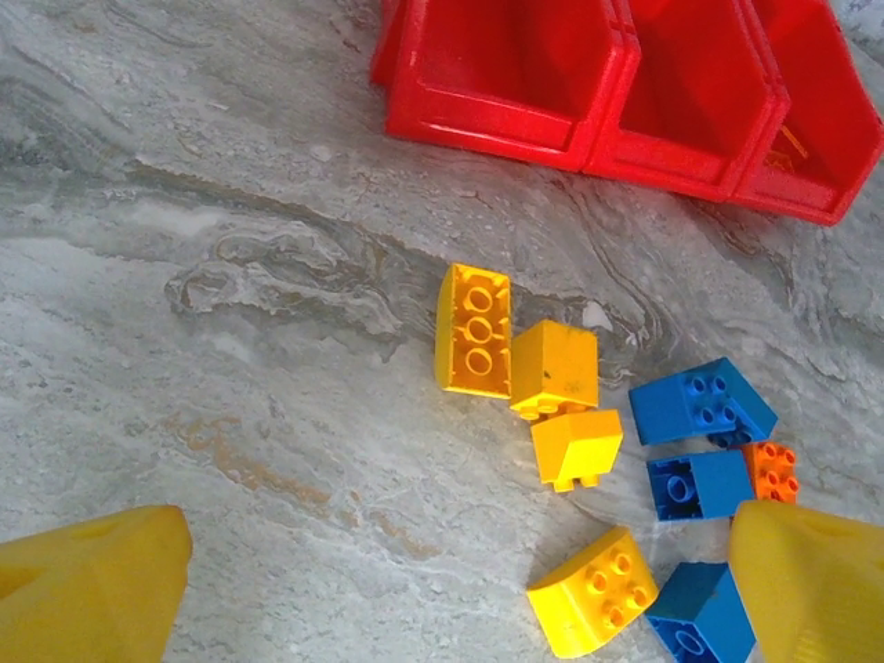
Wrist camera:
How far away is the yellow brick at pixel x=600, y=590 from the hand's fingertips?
17.7 cm

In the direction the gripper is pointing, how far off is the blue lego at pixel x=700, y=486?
14.2 cm

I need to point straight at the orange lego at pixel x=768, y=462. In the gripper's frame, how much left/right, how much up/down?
18.2 cm right and 13.0 cm down

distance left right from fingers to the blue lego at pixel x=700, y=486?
12.3 cm right

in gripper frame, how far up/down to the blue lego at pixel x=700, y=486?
11.4 cm down

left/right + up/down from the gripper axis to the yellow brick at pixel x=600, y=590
6.5 cm right and 13.4 cm down

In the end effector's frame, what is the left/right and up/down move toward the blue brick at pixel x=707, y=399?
13.3 cm right and 8.2 cm down

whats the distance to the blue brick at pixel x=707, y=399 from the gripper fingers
23.3 cm

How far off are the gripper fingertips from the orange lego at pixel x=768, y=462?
28.7 cm

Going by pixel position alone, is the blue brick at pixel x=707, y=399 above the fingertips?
yes

